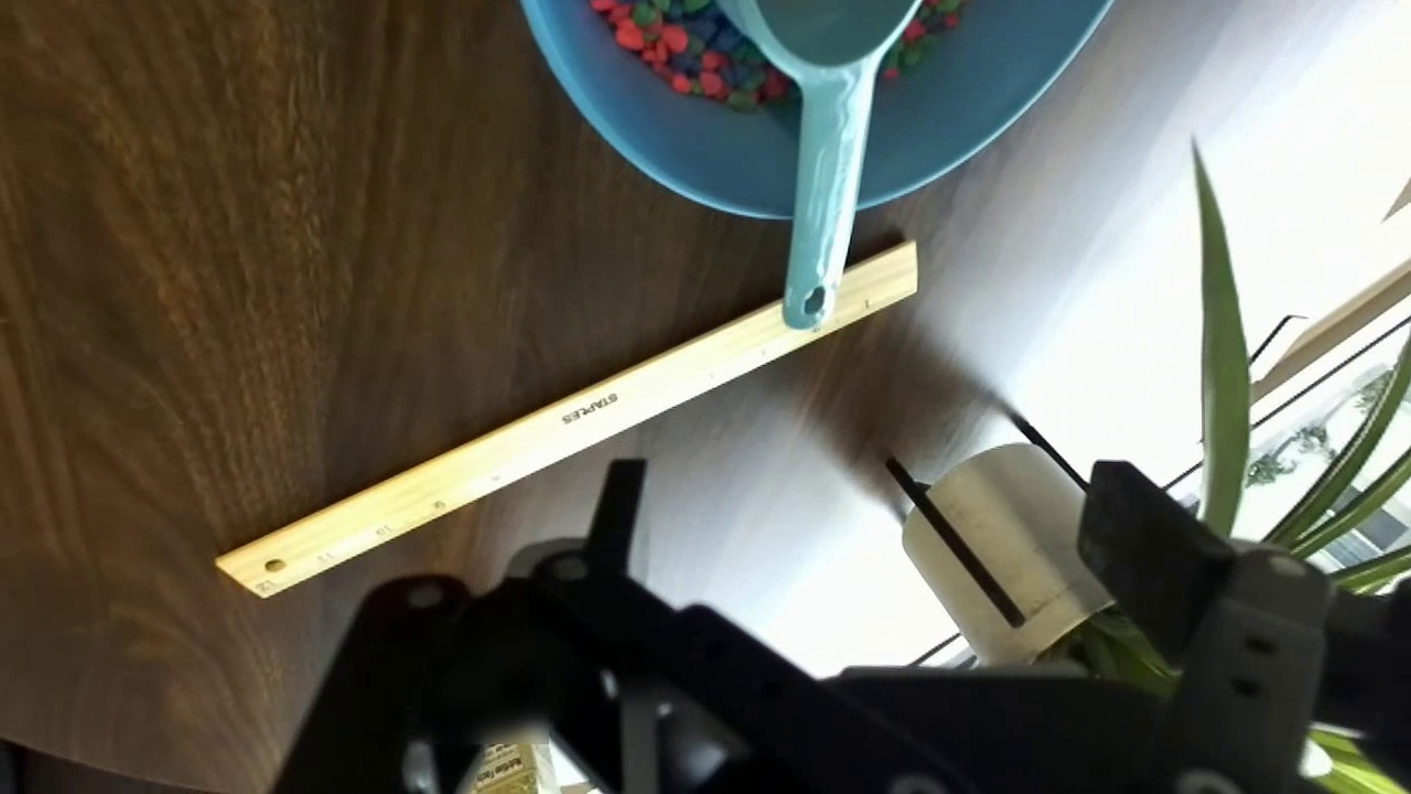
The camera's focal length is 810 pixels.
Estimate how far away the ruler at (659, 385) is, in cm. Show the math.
True span: about 31.3 cm
Endpoints: (234, 582), (918, 266)
Apparent span = sqrt((918 - 234)^2 + (582 - 266)^2) = 753 px
Distance = focal length * true span / apparent span = 810 * 31.3 / 753 = 33.7 cm
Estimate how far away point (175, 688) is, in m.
0.356
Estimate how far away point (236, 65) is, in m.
0.215
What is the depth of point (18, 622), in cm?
30.3
